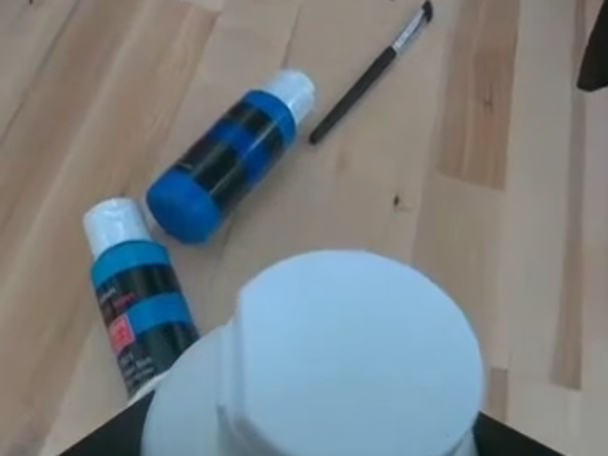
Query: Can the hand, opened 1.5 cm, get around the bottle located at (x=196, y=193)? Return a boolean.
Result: false
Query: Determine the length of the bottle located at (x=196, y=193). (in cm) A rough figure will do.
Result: 10 cm
